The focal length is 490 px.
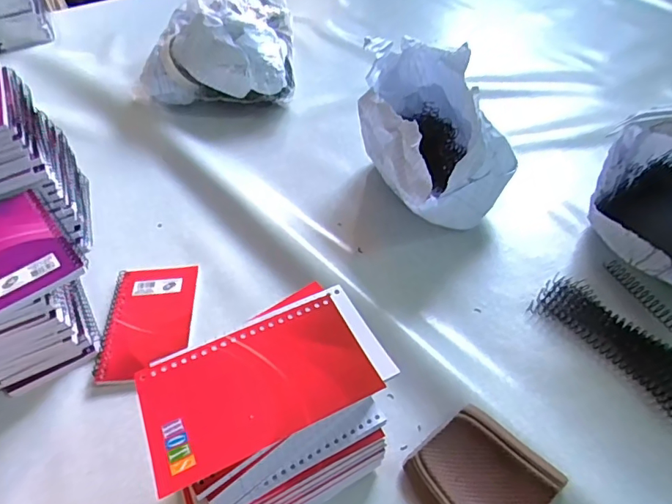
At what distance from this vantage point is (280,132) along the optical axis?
70.9 centimetres

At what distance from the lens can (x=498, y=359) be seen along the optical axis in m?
0.450

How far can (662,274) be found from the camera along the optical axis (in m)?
0.465

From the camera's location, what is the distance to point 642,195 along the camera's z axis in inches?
22.12

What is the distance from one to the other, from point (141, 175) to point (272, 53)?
0.818 ft

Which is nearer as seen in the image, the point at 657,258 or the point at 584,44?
the point at 657,258

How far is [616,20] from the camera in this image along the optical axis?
84.0 cm

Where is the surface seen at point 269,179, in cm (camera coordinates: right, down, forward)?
(-8.6, -9.4, 63.6)

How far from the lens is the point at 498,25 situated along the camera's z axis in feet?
3.498

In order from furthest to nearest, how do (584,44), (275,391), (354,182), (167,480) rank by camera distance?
1. (584,44)
2. (354,182)
3. (275,391)
4. (167,480)

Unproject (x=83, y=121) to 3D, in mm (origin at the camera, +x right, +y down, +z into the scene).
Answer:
(-373, -193, 731)

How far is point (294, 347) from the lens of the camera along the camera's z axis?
0.302 metres

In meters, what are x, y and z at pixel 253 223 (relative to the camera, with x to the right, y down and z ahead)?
(-0.097, -0.034, 0.577)

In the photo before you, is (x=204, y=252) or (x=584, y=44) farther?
(x=584, y=44)

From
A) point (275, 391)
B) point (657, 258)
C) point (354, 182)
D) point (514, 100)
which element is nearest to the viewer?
point (275, 391)

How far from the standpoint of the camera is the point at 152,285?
522 millimetres

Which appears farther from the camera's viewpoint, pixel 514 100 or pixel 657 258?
pixel 514 100

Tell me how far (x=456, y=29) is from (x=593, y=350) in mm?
921

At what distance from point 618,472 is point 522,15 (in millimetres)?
931

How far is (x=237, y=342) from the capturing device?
1.013 ft

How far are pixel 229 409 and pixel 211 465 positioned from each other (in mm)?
30

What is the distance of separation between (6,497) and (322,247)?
34.9 centimetres

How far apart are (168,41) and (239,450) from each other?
0.633m
